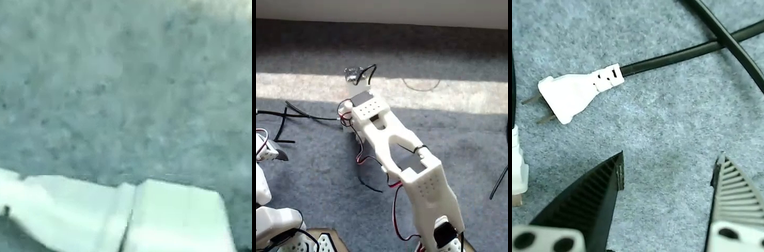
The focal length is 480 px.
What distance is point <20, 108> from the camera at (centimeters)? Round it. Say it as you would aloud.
eleven centimetres
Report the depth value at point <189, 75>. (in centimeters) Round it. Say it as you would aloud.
ten centimetres
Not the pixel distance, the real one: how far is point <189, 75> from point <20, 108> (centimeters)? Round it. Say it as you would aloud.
four centimetres
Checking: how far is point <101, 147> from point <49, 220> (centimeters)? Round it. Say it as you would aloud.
two centimetres
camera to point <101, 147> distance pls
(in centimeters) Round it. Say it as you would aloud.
eleven centimetres
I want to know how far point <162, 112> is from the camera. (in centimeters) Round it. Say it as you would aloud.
ten centimetres
